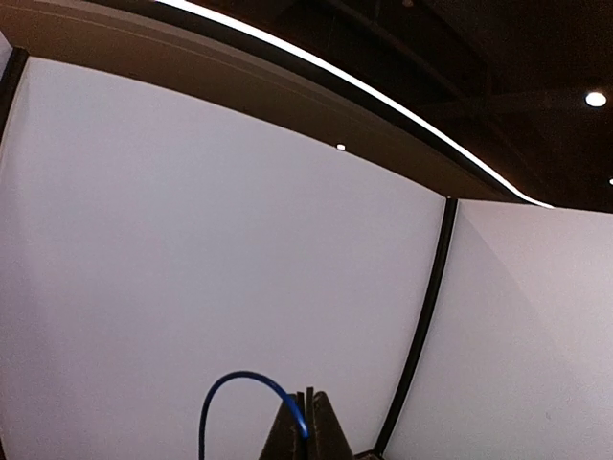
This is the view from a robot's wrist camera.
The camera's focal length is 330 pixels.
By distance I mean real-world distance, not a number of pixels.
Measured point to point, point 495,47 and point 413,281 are 213.4cm apart.
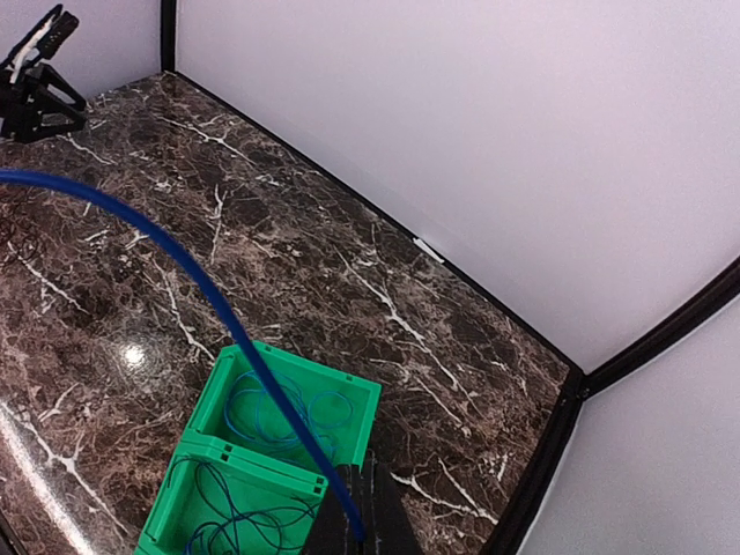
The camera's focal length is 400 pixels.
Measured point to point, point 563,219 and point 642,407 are 29.0cm apart.
